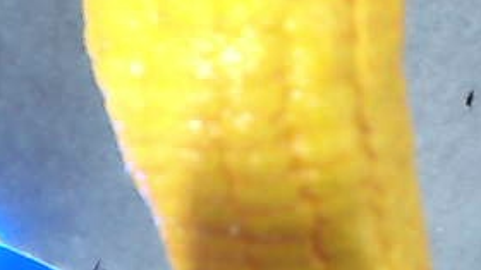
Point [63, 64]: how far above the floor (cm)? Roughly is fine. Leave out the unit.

0

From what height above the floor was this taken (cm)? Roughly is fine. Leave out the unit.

29

